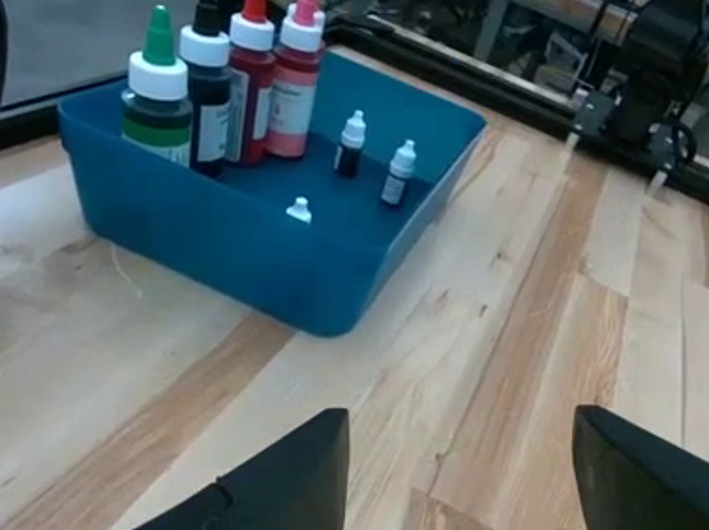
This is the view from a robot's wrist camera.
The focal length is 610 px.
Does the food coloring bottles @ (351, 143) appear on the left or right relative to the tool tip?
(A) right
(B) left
B

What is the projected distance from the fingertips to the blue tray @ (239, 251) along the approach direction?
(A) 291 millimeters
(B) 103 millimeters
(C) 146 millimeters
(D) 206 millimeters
D

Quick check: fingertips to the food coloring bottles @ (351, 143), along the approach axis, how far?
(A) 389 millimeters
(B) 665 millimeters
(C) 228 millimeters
A

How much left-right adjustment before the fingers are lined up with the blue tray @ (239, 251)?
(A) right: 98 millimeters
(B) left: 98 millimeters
B

